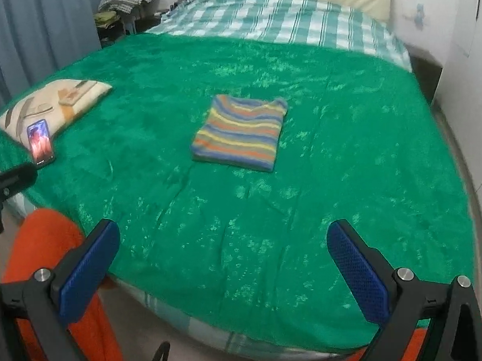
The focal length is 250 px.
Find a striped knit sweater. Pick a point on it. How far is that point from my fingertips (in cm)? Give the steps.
Where the fingertips would meet: pixel (223, 216), depth: about 12.9 cm
Striped knit sweater: pixel (239, 133), depth: about 59.0 cm
Ahead = object depth - fingertip depth = 59.0 - 12.9 = 46.1 cm
Right of the fingertips: about 4.2 cm
Down from the fingertips: about -7.3 cm
Total distance = sqrt(ahead^2 + right^2 + down^2) = sqrt(46.1^2 + 4.2^2 + (-7.3)^2) = 46.9 cm
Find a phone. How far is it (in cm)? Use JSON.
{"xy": [38, 131], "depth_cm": 58.8}
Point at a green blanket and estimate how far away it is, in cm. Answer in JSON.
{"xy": [228, 244], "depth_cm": 38.3}
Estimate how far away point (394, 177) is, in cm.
45.0
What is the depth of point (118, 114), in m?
0.709
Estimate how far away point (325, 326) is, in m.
0.266
